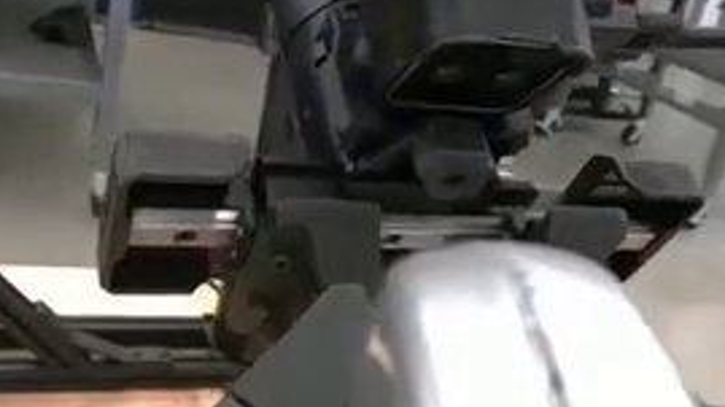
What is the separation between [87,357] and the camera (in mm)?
632

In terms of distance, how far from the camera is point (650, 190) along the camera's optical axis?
28.3 cm

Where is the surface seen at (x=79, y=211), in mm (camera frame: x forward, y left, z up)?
(2447, 801, -22)

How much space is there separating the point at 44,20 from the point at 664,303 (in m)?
2.207

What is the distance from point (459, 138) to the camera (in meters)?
0.252

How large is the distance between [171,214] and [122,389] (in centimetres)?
45.0

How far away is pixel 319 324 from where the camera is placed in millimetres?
92

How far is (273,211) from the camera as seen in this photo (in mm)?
238

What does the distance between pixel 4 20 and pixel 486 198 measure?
9.227 feet

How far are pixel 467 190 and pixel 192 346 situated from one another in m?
0.489

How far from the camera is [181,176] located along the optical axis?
0.231 m

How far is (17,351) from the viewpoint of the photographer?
0.643 m

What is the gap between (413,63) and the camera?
0.775 ft

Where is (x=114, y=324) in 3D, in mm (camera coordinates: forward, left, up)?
(688, 196, -95)

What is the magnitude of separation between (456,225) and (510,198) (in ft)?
0.064

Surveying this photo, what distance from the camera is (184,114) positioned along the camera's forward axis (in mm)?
3429

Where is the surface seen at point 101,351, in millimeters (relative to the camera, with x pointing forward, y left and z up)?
(637, 192, -108)

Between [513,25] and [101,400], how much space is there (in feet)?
1.625
